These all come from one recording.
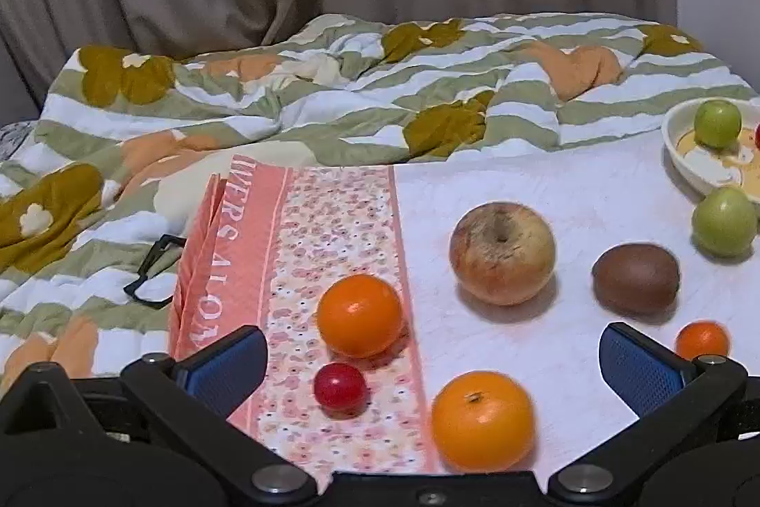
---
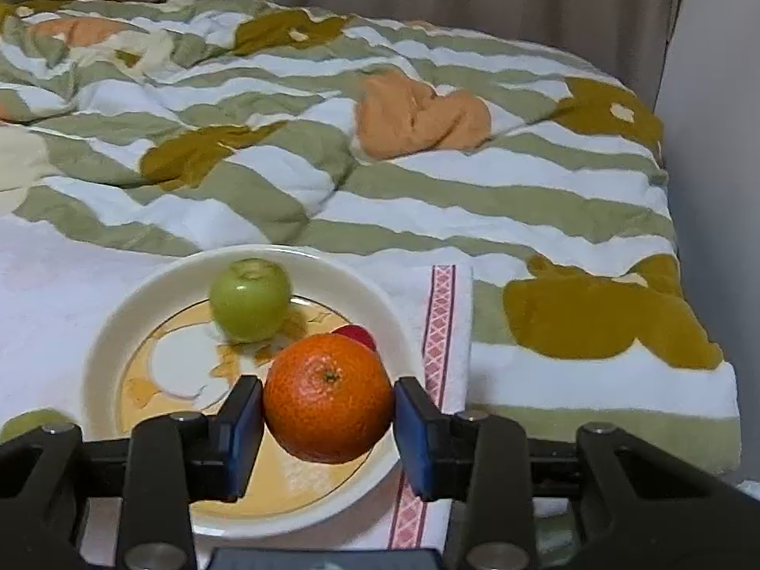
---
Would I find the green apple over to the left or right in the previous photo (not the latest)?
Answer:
Right.
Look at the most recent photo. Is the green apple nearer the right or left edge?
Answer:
Left.
